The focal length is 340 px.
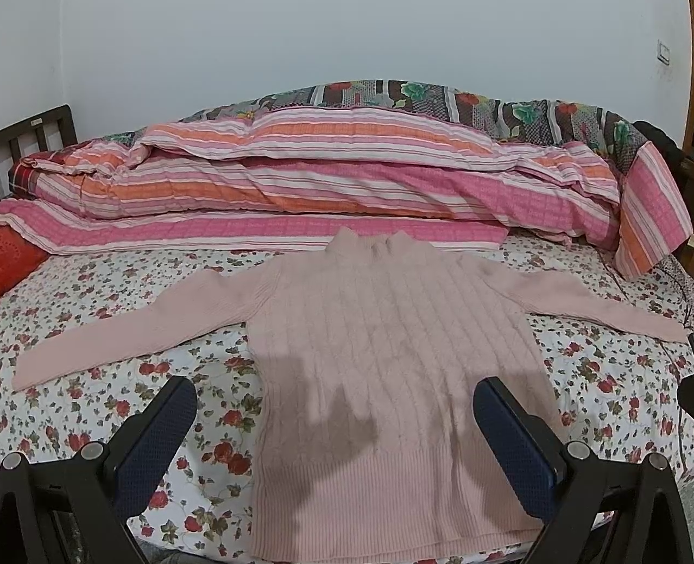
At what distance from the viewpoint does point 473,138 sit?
0.63 m

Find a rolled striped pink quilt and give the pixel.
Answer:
(330,178)

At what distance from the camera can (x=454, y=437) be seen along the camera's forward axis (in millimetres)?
290

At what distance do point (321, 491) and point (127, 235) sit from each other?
621 mm

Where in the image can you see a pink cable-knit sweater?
(384, 368)

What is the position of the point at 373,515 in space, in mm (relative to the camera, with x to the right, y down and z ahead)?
(25, 204, 240)

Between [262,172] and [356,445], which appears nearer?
[356,445]

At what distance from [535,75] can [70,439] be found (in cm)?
123.8

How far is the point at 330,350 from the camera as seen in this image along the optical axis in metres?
0.38

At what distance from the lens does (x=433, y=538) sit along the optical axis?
0.22m

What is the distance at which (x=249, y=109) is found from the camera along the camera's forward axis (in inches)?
26.16

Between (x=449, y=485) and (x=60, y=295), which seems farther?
(x=60, y=295)

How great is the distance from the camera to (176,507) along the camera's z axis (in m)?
0.23

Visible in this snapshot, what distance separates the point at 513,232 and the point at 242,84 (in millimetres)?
818

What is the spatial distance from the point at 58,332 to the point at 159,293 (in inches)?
7.31

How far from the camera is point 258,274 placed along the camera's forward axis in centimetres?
50.0

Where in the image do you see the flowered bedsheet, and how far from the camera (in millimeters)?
[86, 395], 290 millimeters

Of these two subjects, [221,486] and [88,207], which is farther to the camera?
[88,207]

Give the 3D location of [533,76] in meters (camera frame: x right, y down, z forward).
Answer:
(0.537, -0.584, 0.710)

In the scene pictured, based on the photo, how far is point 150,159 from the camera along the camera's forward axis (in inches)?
23.67
